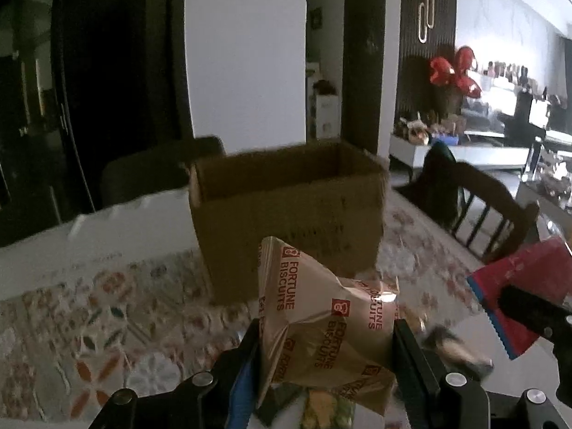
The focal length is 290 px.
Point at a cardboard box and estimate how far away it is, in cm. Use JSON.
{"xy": [317, 196], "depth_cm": 30.4}
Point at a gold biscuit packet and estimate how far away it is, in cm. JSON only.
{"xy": [325, 326], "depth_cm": 9.5}
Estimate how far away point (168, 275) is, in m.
0.396
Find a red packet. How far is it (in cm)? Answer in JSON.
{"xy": [546, 270], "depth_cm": 12.5}
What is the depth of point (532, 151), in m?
2.764
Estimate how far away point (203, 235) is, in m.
0.278
